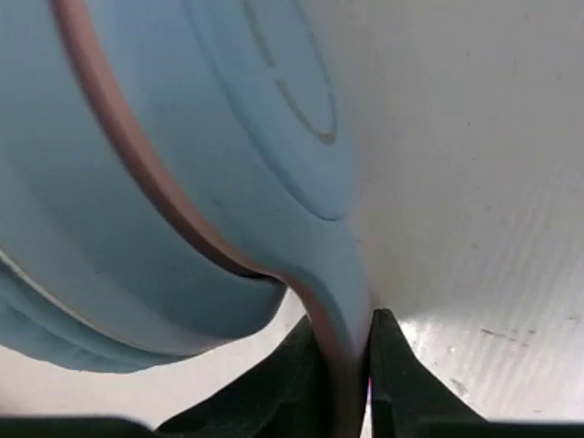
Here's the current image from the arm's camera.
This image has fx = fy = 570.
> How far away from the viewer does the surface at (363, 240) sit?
0.145m
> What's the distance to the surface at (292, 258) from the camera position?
0.101m
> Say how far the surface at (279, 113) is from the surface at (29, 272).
0.049m
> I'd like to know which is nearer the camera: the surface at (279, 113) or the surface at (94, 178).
the surface at (94, 178)
